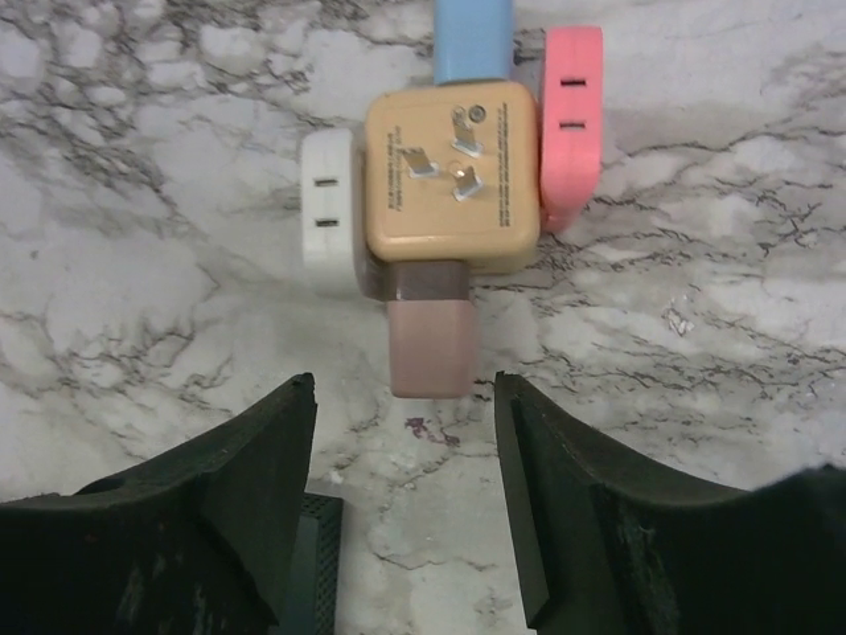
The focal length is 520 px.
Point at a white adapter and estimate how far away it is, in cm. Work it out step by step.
Position in the image: (328, 197)
Opposite edges: (324, 129), (347, 294)
Span in the image = √((347 − 324)² + (294 − 129)²) = 167 px
Physical span ≈ 5.3 cm
Depth = focal length × physical span / span in the image = 520 × 5.3 / 167 = 16.5 cm
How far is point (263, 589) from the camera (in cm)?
10.3
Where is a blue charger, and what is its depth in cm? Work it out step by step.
Position in the image: (473, 33)
Opposite edges: (434, 42), (512, 42)
Span in the image = 512 − 434 = 78 px
Physical span ≈ 2.6 cm
Depth = focal length × physical span / span in the image = 520 × 2.6 / 78 = 17.3 cm
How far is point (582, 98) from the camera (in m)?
0.148
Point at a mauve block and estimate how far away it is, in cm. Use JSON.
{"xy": [430, 338], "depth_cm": 16.5}
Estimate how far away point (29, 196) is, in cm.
28.2
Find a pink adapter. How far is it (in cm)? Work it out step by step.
Position in the image: (573, 118)
Opposite edges: (541, 129), (602, 129)
Span in the image = 602 − 541 = 61 px
Physical span ≈ 1.7 cm
Depth = focal length × physical span / span in the image = 520 × 1.7 / 61 = 14.5 cm
